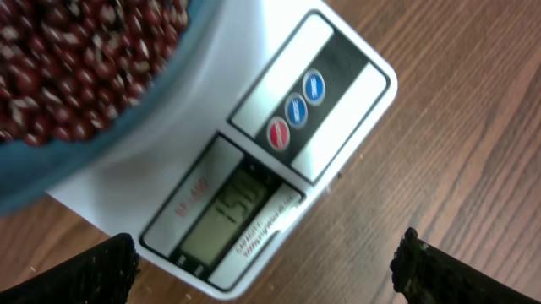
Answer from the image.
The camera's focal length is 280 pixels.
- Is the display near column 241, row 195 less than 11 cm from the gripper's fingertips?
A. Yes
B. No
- A
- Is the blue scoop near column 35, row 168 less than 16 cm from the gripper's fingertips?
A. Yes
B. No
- A
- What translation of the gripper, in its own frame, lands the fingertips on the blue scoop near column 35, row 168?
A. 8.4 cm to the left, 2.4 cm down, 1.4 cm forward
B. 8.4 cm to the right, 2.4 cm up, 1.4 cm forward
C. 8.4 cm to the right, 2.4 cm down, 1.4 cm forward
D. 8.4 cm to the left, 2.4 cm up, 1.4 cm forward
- D
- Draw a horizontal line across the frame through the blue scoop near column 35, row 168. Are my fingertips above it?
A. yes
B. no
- B
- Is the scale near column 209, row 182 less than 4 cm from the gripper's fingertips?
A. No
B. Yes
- A
